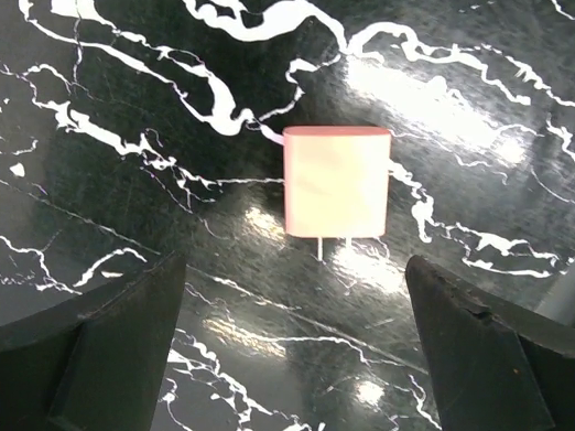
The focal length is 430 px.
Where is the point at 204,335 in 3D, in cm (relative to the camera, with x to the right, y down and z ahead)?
(-4.3, 6.2, 22.5)

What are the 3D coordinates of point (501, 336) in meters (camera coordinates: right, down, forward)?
(0.041, 0.023, 0.081)

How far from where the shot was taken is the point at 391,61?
0.580 ft

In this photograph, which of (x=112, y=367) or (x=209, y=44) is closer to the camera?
(x=112, y=367)

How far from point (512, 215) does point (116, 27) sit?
0.194m

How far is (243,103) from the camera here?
0.186m

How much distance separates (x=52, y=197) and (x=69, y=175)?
0.015m

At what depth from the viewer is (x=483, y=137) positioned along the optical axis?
0.606ft

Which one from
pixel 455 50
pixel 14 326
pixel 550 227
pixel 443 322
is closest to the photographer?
pixel 14 326

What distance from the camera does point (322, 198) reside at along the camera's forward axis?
0.569 feet

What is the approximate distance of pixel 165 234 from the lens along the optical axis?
0.681 feet

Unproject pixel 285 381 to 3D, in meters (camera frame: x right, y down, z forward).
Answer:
(-0.001, 0.090, 0.232)

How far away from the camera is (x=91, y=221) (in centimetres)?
20.7

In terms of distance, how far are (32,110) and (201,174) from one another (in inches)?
3.10

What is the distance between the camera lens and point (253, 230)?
20.5 centimetres

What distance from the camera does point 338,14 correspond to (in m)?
0.172

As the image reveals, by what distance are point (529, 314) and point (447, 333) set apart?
23 millimetres

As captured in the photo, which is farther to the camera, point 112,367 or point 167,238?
point 167,238

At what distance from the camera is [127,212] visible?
0.672 feet

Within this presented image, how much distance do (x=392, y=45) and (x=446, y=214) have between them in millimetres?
79

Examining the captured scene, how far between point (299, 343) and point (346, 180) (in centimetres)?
9.8

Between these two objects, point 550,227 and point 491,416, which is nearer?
point 491,416

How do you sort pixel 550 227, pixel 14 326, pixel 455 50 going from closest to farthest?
pixel 14 326 < pixel 455 50 < pixel 550 227
